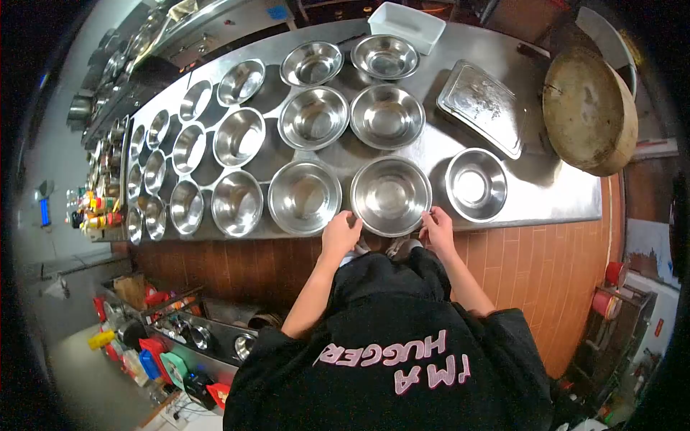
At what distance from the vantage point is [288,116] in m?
0.557

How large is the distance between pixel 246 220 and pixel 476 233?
52.25 inches

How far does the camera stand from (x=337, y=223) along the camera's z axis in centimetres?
48.9

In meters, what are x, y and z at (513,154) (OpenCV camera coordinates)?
(0.464, -0.207, 0.469)

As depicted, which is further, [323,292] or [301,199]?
[301,199]

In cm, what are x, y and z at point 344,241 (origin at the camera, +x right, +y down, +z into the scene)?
(-1.0, 2.8, 45.9)

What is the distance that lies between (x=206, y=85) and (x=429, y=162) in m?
0.814

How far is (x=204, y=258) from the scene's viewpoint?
1518 mm

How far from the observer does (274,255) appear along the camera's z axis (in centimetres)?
149.4

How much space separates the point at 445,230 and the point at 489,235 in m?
1.100

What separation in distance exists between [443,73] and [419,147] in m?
0.284

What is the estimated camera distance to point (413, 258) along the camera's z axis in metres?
0.583

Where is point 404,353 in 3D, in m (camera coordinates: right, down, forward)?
(0.076, 0.174, 0.263)

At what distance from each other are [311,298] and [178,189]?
63.4 cm

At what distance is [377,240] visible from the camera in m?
1.441

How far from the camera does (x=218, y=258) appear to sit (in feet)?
5.076

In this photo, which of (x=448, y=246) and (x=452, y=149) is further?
(x=452, y=149)

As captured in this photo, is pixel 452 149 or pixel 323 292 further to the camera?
pixel 452 149

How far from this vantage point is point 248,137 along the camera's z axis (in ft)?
1.978

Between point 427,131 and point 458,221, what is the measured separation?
0.273 metres

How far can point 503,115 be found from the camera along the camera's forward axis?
45.6 cm
